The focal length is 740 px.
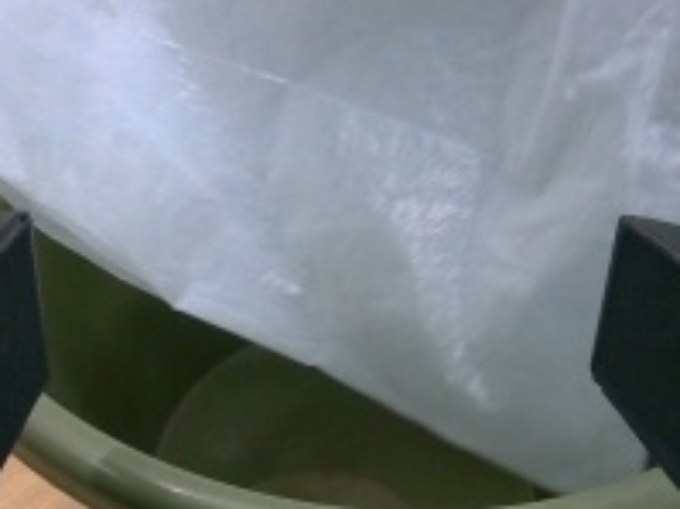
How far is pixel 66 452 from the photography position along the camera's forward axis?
112 millimetres

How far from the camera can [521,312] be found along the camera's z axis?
0.17 m

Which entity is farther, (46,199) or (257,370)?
(257,370)

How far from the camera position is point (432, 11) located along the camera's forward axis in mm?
191

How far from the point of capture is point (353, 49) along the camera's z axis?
19.4 centimetres

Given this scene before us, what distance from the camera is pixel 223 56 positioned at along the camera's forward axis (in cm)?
19.6

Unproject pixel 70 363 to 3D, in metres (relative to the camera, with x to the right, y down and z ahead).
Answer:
(-0.086, 0.035, 0.228)

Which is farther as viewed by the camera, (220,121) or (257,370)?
(257,370)

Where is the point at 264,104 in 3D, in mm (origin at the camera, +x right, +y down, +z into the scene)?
(-20, -39, 195)

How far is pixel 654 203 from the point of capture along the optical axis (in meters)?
0.16

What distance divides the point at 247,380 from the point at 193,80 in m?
0.18

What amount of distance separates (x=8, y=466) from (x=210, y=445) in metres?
0.09

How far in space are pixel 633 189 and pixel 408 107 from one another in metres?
0.06

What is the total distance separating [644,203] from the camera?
0.16 m

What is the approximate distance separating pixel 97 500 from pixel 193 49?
0.12m

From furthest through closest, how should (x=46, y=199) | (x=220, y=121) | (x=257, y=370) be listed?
(x=257, y=370) → (x=220, y=121) → (x=46, y=199)

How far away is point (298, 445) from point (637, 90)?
21.7 cm

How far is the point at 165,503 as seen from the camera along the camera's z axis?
10.9cm

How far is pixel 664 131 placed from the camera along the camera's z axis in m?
0.16

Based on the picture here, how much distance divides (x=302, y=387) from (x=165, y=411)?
0.06 metres

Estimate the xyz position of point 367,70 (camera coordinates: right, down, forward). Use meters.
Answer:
(0.007, -0.047, 0.194)

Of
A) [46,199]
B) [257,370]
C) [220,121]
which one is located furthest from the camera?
[257,370]
